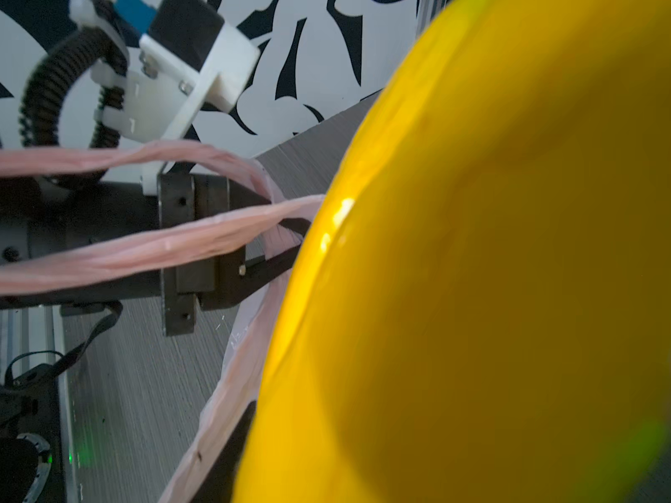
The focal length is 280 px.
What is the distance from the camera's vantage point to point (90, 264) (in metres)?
0.09

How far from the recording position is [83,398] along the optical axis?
0.29 m

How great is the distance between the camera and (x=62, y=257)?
0.283 ft

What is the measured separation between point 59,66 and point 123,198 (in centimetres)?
4.8

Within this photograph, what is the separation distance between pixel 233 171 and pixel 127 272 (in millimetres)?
73

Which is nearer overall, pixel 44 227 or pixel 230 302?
pixel 44 227

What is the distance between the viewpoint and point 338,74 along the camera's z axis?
529 mm

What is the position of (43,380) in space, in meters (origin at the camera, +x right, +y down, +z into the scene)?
(-0.317, 0.131, 0.282)

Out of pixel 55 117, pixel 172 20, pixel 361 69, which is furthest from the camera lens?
pixel 361 69

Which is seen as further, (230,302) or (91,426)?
(91,426)

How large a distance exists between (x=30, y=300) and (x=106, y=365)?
0.27 meters

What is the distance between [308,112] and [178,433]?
516mm

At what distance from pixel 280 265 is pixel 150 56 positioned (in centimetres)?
11.8

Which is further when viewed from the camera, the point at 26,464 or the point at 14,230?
the point at 26,464

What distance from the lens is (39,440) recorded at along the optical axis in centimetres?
25.3

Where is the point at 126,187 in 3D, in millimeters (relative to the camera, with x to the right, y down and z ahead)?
(-94, -27, 120)

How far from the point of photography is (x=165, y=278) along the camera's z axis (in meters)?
0.11

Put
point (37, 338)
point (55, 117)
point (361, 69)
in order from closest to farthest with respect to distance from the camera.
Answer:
point (55, 117) < point (37, 338) < point (361, 69)

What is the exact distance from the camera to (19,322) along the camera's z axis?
330mm

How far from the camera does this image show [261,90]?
467 millimetres

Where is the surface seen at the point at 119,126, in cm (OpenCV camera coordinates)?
(-10.3, -5.6, 12.7)

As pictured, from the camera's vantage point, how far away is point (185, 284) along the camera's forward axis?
0.379 feet

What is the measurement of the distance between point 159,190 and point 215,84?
0.07 meters
